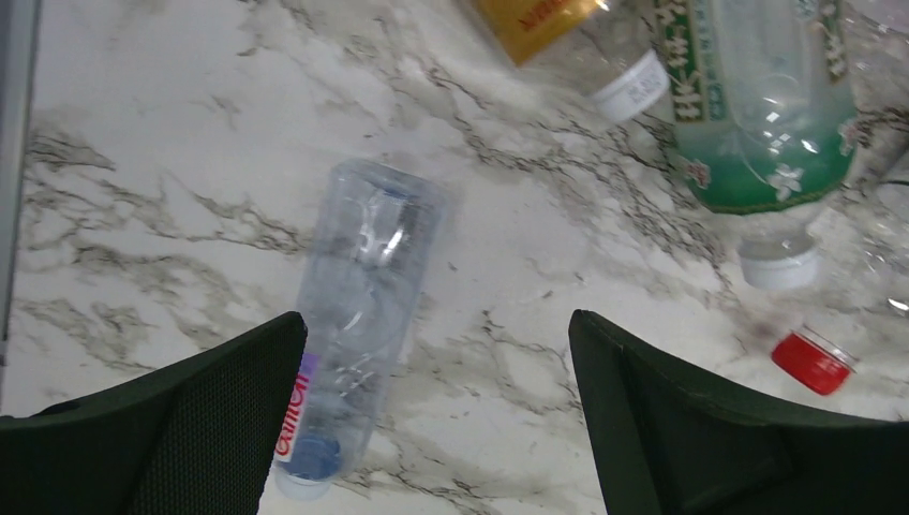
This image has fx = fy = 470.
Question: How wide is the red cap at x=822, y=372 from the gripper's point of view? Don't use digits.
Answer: eighteen millimetres

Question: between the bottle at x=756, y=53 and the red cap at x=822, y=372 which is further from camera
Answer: the red cap

